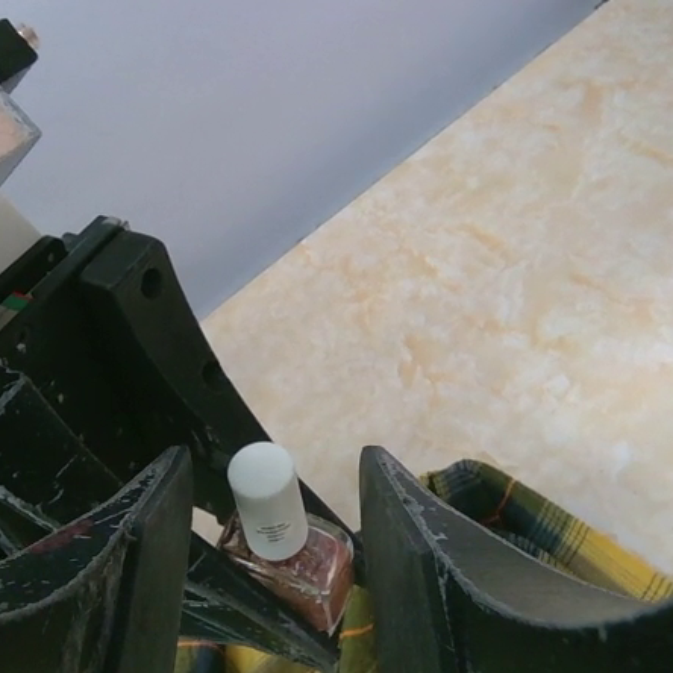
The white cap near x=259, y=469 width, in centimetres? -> 1.5 centimetres
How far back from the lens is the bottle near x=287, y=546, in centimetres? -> 16.2 centimetres
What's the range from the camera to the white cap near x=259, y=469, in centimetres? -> 15.0 centimetres
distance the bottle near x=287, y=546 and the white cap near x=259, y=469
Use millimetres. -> 25 millimetres
